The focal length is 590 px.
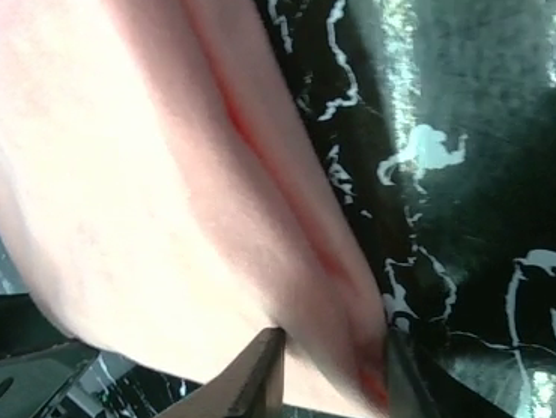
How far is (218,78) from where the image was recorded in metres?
0.127

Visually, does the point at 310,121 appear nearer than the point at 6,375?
Yes

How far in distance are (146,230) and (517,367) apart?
109 mm

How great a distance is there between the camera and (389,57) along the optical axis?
0.350ft

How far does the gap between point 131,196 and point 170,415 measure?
0.092m

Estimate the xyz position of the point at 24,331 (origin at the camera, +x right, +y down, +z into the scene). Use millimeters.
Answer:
(-130, 64, 313)

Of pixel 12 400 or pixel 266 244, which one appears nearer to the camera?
pixel 266 244

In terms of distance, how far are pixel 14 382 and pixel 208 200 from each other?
0.183 metres

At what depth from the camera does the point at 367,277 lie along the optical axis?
0.448 feet

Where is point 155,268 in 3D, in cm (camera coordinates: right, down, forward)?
(-3.7, 1.8, 18.3)

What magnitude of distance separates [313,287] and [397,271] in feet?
0.065

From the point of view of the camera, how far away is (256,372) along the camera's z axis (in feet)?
0.354

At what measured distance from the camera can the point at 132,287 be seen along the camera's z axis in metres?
0.202

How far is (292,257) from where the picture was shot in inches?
5.19

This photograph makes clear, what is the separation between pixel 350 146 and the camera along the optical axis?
0.125 meters

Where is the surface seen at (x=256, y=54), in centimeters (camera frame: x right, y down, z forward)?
(-0.4, -3.2, 12.6)

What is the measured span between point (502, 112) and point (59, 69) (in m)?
0.117

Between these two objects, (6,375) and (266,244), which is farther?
(6,375)

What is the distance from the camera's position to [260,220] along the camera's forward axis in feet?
0.427

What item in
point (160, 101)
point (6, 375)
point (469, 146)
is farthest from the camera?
point (6, 375)

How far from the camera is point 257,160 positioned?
0.131 m

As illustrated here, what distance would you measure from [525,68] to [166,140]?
77mm

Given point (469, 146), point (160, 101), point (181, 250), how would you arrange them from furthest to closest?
point (181, 250) > point (160, 101) > point (469, 146)
